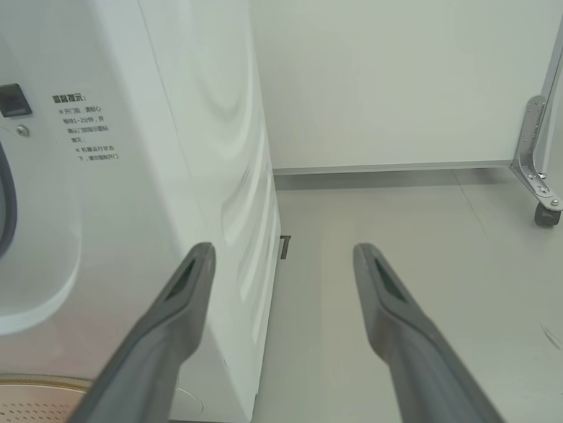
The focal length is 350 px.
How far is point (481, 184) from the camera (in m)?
0.93
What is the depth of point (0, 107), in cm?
24.5
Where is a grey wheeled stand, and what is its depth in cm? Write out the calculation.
Location: (550, 208)
Edge pixels: (524, 114), (545, 225)
Apparent size = √((545 - 524)² + (225 - 114)²) = 113 px
Real size ≈ 25.8 cm
Distance from the camera = focal length × real size / apparent size = 350 × 25.8 / 113 = 79.9 cm
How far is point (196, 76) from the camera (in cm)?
33.6
